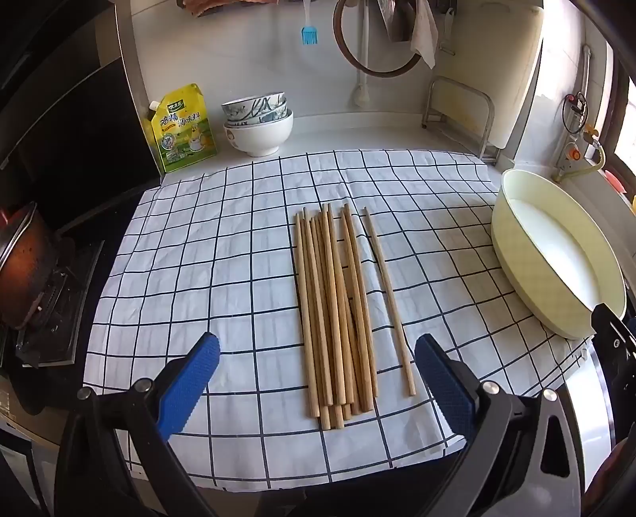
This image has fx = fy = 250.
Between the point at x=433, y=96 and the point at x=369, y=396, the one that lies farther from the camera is the point at x=433, y=96.
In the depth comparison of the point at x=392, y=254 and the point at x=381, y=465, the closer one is the point at x=381, y=465.
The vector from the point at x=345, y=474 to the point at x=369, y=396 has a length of three inches.
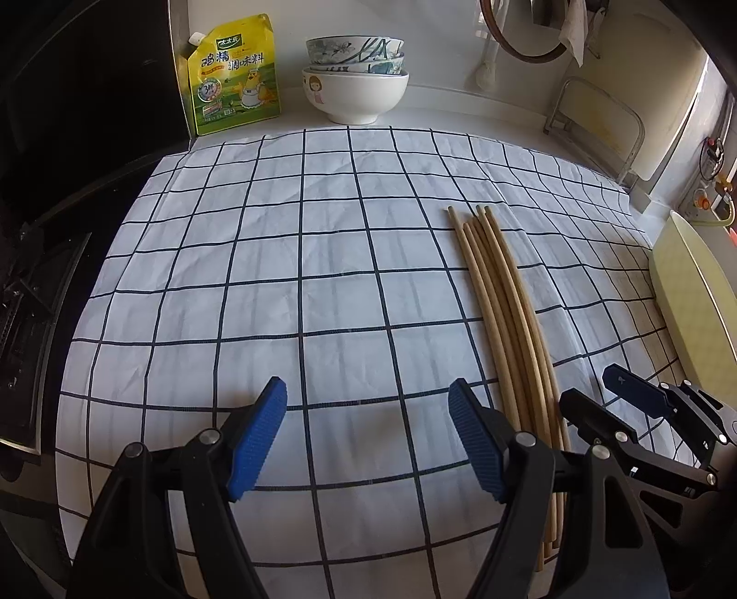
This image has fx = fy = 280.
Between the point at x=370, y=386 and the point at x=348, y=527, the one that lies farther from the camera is the point at x=370, y=386.
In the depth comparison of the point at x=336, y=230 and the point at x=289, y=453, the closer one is the point at x=289, y=453.
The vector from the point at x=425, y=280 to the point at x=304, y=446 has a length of five inches.
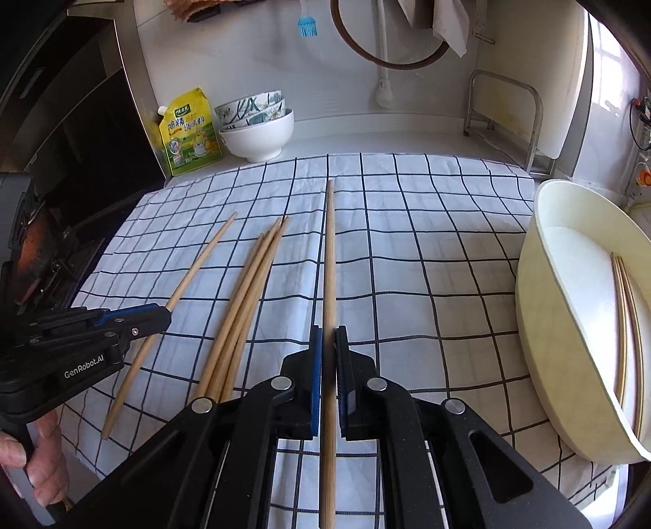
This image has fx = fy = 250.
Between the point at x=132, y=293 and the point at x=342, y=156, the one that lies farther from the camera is the point at x=342, y=156.
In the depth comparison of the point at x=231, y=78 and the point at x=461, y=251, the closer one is the point at x=461, y=251.
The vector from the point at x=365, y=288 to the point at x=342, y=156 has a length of nine inches.
